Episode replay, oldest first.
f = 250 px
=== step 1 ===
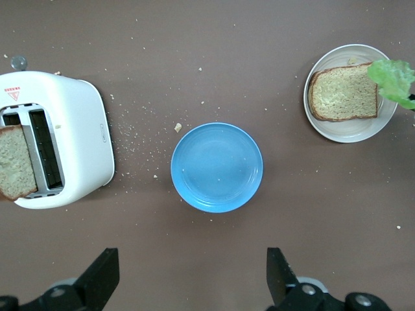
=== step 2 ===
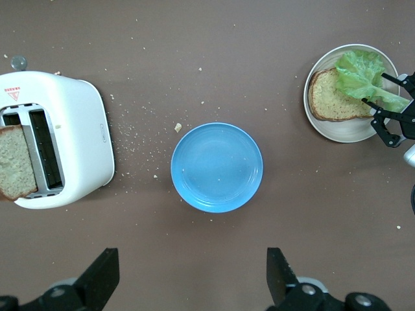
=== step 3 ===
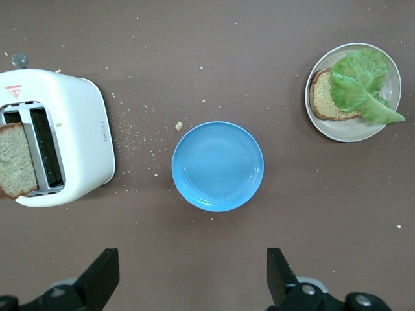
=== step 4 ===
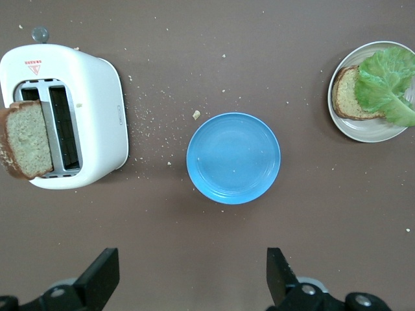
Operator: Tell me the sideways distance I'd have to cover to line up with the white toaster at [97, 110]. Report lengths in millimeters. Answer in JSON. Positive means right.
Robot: {"right_mm": -167}
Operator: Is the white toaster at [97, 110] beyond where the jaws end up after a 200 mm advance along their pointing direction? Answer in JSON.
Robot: {"value": true}
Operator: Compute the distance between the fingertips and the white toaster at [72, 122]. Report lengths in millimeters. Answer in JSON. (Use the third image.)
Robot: {"value_mm": 337}
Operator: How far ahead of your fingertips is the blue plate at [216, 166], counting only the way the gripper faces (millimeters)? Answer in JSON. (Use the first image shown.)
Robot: {"value_mm": 395}
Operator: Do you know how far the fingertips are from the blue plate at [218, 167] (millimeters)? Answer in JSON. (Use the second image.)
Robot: {"value_mm": 397}
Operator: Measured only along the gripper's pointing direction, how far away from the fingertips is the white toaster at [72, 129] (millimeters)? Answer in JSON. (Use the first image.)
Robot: {"value_mm": 246}
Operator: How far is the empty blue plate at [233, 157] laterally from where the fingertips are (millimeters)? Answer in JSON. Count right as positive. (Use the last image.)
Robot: {"right_mm": 62}
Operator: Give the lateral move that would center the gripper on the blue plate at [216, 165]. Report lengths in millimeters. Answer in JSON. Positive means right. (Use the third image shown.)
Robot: {"right_mm": 25}
